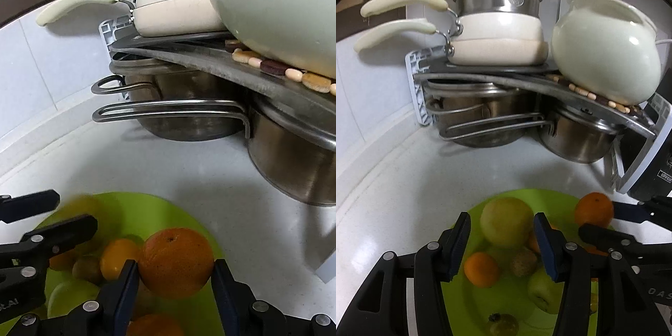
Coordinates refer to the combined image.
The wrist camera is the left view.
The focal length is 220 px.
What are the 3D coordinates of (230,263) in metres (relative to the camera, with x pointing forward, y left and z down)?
(0.156, -0.050, 0.075)

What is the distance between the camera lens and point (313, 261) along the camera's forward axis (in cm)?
13.9

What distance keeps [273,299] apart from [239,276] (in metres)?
0.03

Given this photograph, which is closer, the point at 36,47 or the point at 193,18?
the point at 193,18

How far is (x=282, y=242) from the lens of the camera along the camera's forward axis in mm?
159

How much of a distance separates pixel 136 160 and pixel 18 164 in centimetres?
25.7

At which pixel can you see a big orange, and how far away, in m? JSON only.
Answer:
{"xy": [176, 261], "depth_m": 0.097}

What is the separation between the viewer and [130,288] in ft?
0.29

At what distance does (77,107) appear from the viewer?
1.193 feet

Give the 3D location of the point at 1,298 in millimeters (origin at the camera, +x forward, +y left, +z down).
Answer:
(57, 68, 48)

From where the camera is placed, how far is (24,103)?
31.8cm

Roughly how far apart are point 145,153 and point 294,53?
0.716ft

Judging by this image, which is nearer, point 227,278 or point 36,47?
point 227,278

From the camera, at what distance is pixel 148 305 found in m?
0.13

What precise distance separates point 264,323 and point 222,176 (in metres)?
0.18

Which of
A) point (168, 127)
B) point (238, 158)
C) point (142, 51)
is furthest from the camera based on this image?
point (168, 127)

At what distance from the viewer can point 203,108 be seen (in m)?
0.21

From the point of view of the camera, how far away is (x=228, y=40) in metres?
0.16
